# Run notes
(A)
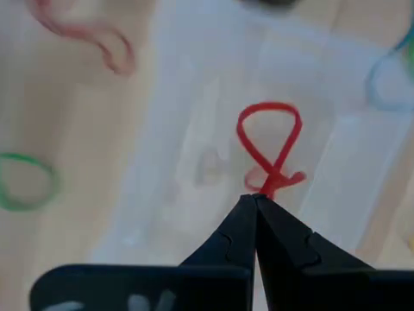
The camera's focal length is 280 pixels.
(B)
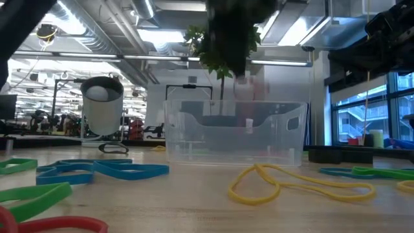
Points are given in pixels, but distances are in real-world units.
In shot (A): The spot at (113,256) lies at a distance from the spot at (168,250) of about 2.0 inches.
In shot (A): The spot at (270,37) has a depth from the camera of 8.5 inches.
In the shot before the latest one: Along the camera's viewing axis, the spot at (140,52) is 9.0 inches out.
